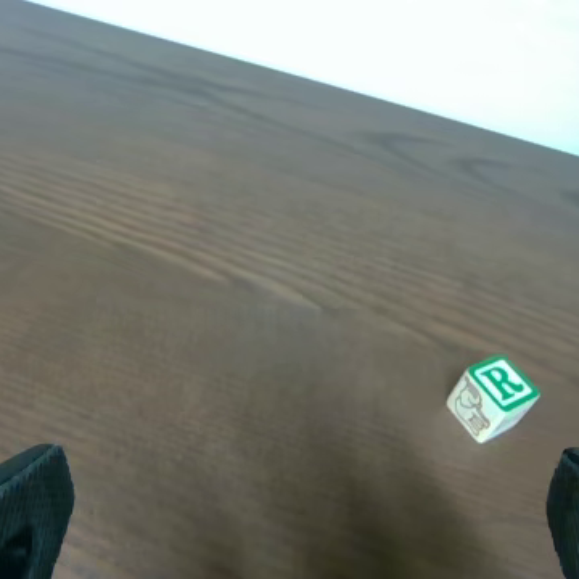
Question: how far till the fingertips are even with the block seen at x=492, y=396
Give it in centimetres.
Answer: 14.4 centimetres more.

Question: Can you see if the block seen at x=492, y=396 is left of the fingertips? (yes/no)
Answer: no

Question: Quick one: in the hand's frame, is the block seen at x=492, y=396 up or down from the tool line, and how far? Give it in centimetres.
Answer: Go 9.3 centimetres down.

